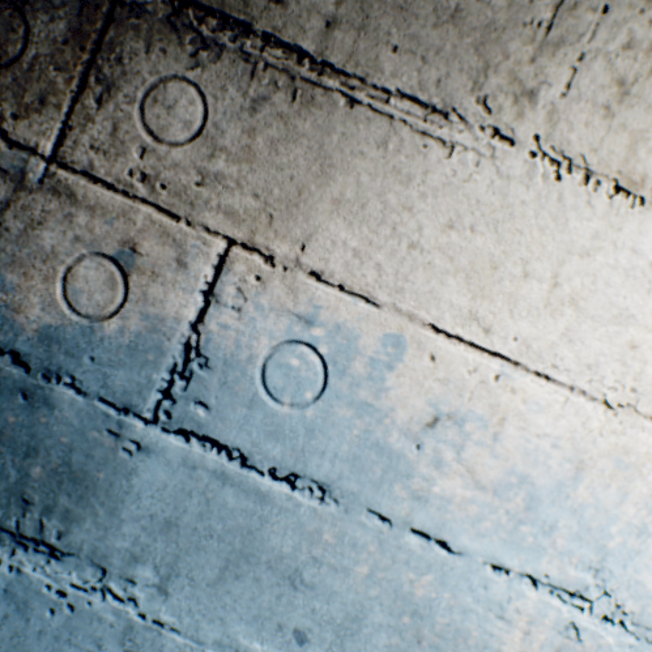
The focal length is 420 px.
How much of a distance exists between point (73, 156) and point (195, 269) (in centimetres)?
28

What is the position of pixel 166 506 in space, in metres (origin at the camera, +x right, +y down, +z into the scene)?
(-0.28, 0.31, 0.70)

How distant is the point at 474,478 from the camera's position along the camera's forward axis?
738mm

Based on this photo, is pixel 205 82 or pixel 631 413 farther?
pixel 631 413

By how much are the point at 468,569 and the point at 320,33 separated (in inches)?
37.1

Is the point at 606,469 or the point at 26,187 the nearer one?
the point at 26,187

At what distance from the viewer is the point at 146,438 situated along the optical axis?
0.70 metres

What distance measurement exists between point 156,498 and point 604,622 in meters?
0.80

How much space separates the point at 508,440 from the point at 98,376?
712 mm

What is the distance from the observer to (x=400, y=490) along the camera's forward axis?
2.39ft

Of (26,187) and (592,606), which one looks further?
(592,606)

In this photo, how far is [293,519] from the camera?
0.72m

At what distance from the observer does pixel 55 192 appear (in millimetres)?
676

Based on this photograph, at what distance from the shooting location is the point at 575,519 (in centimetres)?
75

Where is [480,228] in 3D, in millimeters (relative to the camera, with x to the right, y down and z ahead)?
(255, -164, 727)

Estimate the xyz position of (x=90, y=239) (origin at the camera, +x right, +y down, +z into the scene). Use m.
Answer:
(-0.40, -0.15, 0.68)

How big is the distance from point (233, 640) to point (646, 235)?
38.9 inches

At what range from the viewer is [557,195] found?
2.41 feet

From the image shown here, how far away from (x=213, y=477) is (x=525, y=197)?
710mm

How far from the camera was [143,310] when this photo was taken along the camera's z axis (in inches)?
27.2

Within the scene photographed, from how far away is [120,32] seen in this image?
26.7 inches
